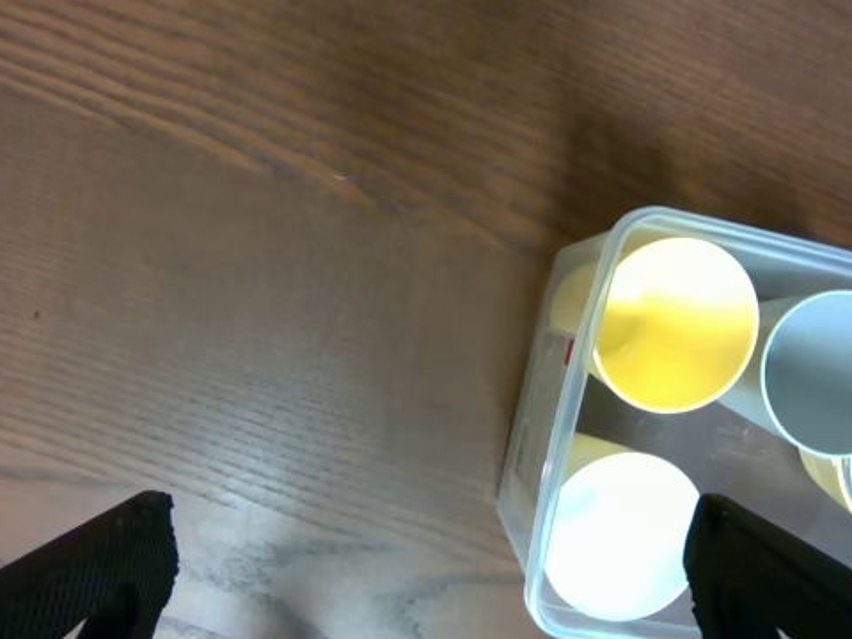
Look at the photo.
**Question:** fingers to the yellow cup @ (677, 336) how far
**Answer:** 23.9 centimetres in a straight line.

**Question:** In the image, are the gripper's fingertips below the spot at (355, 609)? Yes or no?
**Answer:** No.

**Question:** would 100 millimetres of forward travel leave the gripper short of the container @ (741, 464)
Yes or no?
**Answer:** yes

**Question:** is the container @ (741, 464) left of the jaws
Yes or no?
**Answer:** no

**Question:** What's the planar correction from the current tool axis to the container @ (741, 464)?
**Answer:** It's 19.6 centimetres to the right and 16.3 centimetres down in the gripper's frame.

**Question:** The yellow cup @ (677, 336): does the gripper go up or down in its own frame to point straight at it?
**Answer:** The gripper should go down.

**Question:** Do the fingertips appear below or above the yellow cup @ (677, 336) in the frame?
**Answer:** The fingertips appear below the yellow cup @ (677, 336) in the frame.

